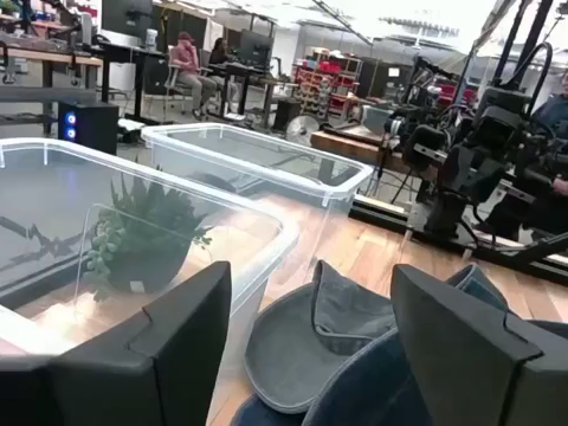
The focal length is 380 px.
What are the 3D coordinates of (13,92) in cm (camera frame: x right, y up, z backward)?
(-219.8, 97.7, -309.3)

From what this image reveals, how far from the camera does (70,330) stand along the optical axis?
34.3cm

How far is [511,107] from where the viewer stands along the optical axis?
55.7cm

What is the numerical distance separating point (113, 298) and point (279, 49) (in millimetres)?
4900

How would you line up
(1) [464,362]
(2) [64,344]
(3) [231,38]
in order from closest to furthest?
(1) [464,362]
(2) [64,344]
(3) [231,38]

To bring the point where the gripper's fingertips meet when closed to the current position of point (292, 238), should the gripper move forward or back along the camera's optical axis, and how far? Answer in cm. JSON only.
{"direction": "forward", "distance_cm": 15.1}

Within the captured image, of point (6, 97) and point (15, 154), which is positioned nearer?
point (15, 154)

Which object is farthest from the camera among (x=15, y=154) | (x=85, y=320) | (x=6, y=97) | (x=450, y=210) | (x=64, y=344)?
(x=6, y=97)

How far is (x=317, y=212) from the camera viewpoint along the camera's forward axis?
387 millimetres

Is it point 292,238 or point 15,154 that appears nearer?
point 292,238

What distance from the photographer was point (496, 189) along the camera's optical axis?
1.831ft

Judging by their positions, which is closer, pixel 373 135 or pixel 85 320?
pixel 85 320

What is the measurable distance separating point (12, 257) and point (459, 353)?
0.376m

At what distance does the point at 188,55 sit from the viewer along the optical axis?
4.427 metres

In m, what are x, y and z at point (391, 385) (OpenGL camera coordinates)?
(0.066, -0.106, -0.234)

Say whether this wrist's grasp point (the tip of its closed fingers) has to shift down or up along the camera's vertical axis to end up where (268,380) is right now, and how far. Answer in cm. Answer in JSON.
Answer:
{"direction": "down", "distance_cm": 12.2}

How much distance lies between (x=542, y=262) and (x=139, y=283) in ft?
2.343

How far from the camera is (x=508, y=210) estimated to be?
56.2 cm

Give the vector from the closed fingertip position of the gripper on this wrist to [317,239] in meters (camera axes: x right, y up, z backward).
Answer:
(0.026, -0.008, -0.297)

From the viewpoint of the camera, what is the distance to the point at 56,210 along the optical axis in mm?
344

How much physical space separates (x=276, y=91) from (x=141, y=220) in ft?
15.373

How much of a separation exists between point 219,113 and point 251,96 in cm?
45.4

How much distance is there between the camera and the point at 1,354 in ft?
0.464

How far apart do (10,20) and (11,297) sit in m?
3.804

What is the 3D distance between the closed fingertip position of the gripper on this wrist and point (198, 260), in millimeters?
227

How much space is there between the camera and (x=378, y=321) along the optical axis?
433 millimetres

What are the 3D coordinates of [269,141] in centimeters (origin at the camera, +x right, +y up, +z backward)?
(-2.1, 10.4, -55.9)
